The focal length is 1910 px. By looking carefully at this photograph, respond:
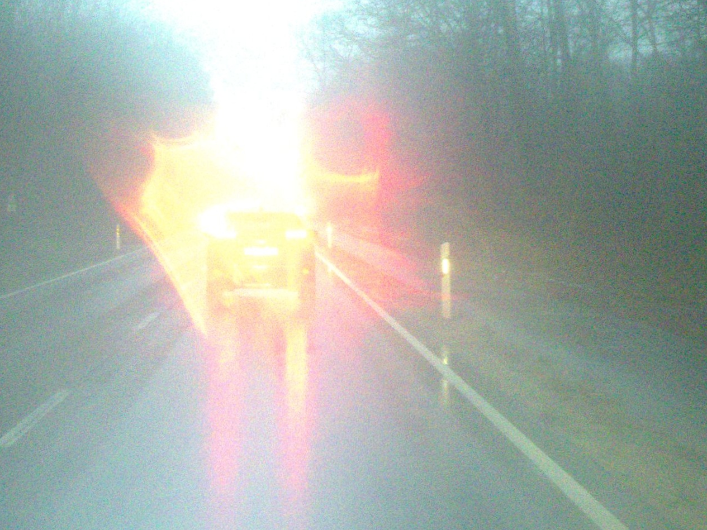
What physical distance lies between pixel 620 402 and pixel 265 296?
13.9 metres

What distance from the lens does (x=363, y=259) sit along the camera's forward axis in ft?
96.7

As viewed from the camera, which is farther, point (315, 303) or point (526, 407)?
point (315, 303)

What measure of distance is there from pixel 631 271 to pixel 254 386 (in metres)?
18.4

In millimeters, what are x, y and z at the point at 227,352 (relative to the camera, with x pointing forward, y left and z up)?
(29423, 1933, -1334)

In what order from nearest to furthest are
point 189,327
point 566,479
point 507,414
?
point 566,479 < point 507,414 < point 189,327

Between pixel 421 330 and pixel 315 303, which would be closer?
pixel 421 330

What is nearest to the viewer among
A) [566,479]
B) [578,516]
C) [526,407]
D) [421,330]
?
[578,516]

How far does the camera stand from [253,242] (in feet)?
96.5

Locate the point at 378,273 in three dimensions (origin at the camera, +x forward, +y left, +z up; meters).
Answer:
(29.57, -0.38, -0.13)

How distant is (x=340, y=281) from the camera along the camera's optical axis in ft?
97.0

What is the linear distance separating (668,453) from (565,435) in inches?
47.4

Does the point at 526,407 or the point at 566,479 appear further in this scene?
the point at 526,407

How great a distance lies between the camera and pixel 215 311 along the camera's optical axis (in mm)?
29515

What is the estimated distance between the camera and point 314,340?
96.8 feet

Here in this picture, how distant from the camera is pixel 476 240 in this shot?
88.4 feet

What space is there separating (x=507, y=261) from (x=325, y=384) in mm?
4004

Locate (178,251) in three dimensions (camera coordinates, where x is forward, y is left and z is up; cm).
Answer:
(2940, 270, 20)

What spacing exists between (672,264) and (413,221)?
15440 millimetres

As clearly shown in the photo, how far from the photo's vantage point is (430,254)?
2707 cm

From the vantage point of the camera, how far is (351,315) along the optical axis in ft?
96.8

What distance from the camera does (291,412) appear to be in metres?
29.5

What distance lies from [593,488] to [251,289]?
19336mm
